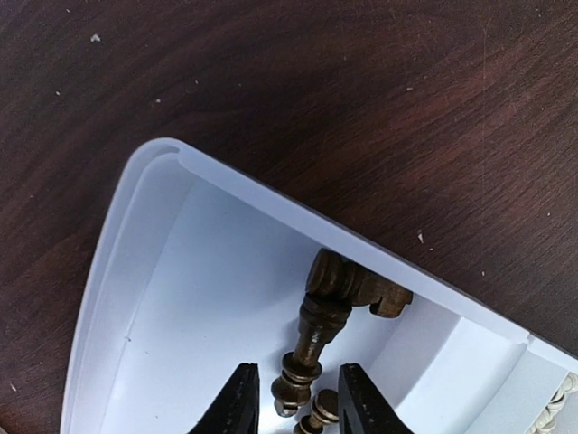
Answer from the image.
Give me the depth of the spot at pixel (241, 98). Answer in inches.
Roughly 4 in.
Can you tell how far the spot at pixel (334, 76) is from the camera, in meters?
0.11 m, roughly.
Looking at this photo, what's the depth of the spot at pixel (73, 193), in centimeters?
Its depth is about 12 cm.
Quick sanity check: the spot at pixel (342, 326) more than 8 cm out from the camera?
yep
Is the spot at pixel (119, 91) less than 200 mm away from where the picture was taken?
yep
